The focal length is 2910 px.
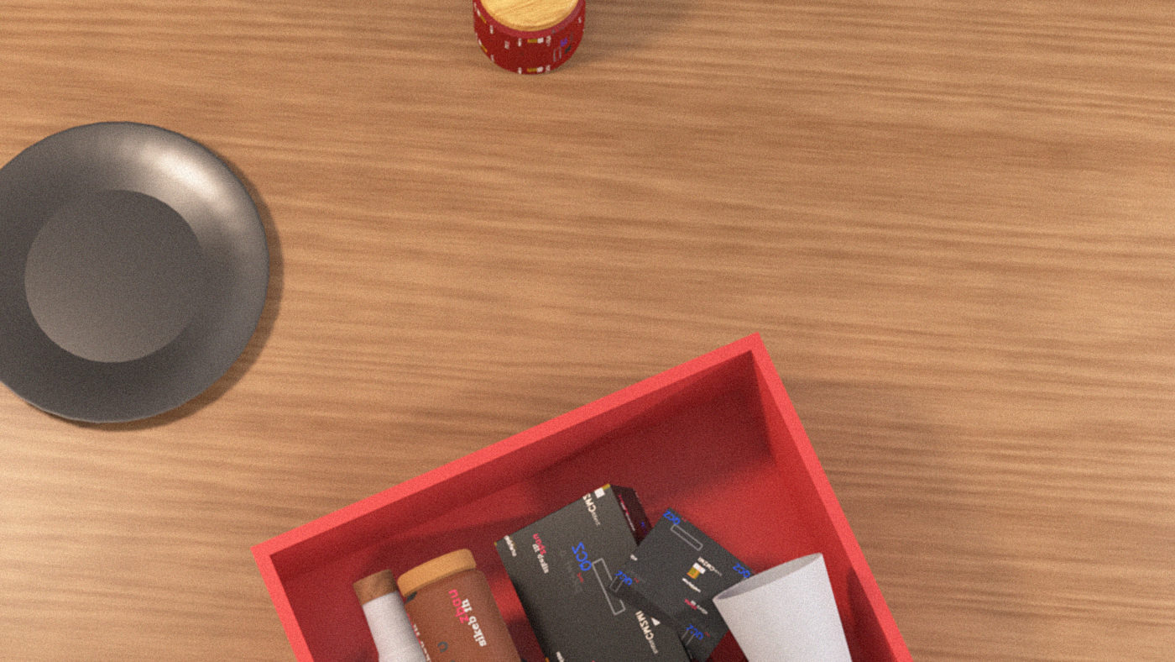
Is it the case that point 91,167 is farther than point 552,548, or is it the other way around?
point 91,167

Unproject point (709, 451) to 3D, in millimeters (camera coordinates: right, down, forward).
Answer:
(93, 92, 2225)

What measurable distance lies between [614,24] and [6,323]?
20.90 inches

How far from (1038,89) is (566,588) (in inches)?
22.21

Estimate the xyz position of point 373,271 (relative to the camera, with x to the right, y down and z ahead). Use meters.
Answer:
(-0.166, -0.046, 2.260)

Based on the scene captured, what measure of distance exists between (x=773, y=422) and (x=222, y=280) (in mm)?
441

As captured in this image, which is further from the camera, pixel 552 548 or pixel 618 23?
pixel 618 23

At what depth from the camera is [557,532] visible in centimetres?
212.9

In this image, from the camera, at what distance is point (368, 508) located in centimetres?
208.9

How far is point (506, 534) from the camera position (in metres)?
2.205

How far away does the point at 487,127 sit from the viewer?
229.3 centimetres

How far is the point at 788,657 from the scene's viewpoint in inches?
80.29

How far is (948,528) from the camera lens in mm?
2217

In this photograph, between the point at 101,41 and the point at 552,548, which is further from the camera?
the point at 101,41

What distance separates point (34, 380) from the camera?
2.217 metres

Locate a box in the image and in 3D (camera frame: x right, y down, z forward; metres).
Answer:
(681, 581), at (0.067, 0.181, 2.099)

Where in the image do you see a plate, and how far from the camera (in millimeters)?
(124, 271), 2252 millimeters

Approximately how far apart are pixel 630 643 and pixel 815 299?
330 millimetres

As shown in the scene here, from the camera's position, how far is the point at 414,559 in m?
2.199
